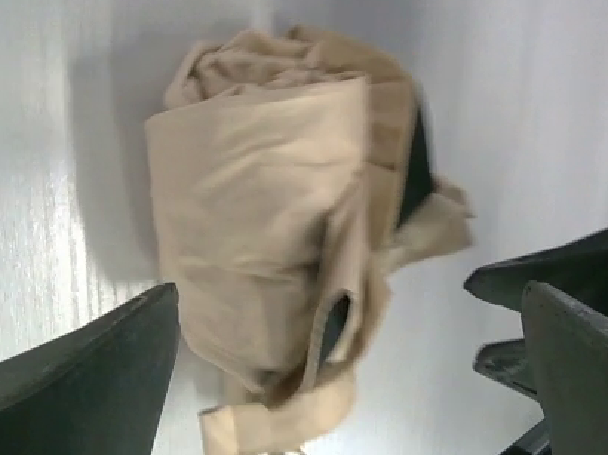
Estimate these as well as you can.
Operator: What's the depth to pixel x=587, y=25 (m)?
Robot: 0.379
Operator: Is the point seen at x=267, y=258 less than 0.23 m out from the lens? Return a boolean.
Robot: True
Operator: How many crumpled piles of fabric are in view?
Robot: Just one
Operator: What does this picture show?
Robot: A crumpled tan fabric item with some dark parts lies on a pale surface, with dark gripper fingers at the edges of the view.
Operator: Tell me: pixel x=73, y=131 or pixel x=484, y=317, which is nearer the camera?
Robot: pixel x=73, y=131
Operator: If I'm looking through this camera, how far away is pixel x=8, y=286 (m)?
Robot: 0.181
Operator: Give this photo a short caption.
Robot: Crumpled tan fabric on pale surface
